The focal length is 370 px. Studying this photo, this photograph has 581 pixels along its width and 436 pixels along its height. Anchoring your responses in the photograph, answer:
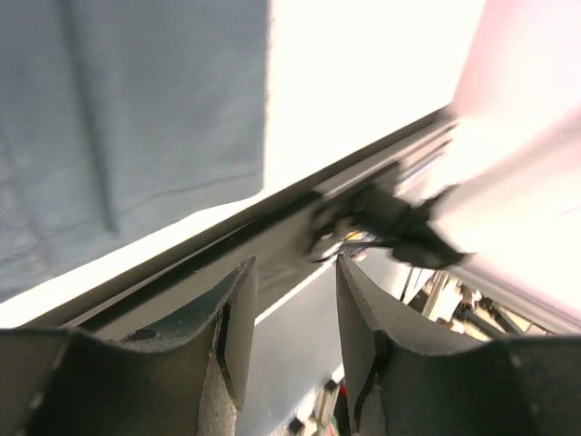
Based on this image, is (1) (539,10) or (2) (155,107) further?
(1) (539,10)

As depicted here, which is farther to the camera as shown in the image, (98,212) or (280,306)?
(280,306)

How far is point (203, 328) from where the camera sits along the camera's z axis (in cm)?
7.9

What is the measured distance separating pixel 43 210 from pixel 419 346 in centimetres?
20.5

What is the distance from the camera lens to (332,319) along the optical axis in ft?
2.062

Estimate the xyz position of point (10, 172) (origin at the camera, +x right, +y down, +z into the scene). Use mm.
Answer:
(-135, -22, 176)

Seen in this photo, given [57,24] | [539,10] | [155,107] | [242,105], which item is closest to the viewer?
[57,24]

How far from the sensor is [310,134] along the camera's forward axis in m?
0.349

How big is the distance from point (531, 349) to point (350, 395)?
3.47 inches

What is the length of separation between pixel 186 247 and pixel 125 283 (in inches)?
2.05

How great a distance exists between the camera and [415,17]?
1.316ft

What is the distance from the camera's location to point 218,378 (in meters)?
0.083

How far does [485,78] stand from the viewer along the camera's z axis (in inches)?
23.06

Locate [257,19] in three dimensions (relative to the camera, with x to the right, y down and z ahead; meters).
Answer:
(-0.022, -0.134, 0.244)

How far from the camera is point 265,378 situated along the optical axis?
523 mm

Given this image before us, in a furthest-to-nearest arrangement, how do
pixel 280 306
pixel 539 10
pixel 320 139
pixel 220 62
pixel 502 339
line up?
pixel 539 10 > pixel 280 306 > pixel 320 139 > pixel 220 62 > pixel 502 339

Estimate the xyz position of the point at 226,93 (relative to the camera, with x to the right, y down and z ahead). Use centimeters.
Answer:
(-4.4, -8.6, 25.3)

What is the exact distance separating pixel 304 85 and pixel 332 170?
123 millimetres

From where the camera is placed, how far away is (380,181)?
19.73 inches

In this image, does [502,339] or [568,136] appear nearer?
[502,339]

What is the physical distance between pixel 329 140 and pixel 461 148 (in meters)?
0.406

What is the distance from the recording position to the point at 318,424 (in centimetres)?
81.0
